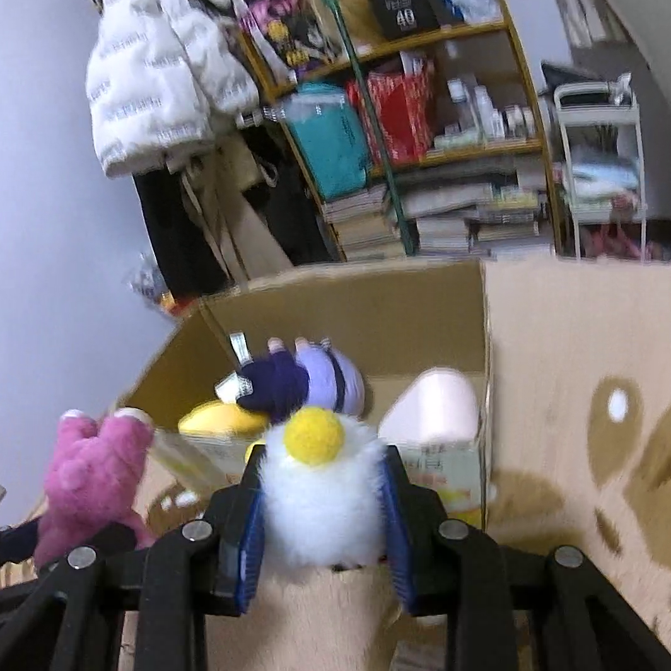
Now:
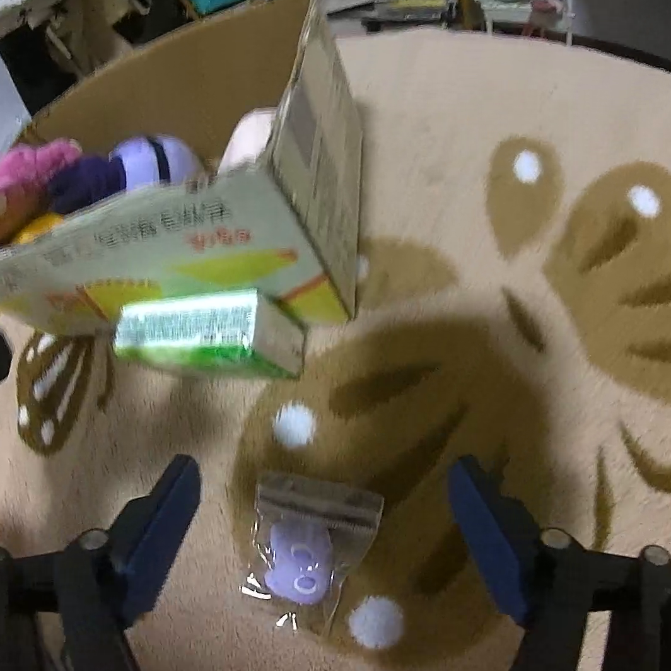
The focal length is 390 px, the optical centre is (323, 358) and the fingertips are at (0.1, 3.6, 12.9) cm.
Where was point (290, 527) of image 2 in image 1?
out of view
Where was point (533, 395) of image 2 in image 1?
[611, 584]
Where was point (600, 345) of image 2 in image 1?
[660, 544]
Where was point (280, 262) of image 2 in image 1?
[456, 497]
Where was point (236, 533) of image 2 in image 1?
out of view
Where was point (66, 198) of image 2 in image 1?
[257, 397]
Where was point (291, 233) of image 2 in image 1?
[473, 482]
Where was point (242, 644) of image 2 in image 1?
out of view
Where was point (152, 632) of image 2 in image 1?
out of view
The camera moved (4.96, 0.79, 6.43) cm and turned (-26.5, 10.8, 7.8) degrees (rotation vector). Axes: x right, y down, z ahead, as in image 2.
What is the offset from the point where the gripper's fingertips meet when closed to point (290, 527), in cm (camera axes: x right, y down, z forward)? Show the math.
In image 1: out of view, so can't triangulate
Depth by eye ≈ 16.4 cm
Right of the camera ≈ -1.5 cm
Down from the camera ≈ 7.7 cm
Offset = (right, down, depth) − fingertips = (-1.5, 7.7, 16.4) − (0.1, 3.6, 12.9) = (-1.6, 4.1, 3.5) cm
If I closed now, would that point be between the fingertips? no
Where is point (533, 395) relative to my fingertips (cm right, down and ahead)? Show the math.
In image 1: (611, 584)
Lens distortion: too large to triangulate
Depth by eye ≈ 15.4 cm
Right of the camera ≈ 9.3 cm
Down from the camera ≈ 1.6 cm
Offset = (right, down, depth) − fingertips = (9.3, 1.6, 15.4) − (0.1, 3.6, 12.9) = (9.2, -2.0, 2.5) cm
If I closed now, would that point be between the fingertips? no
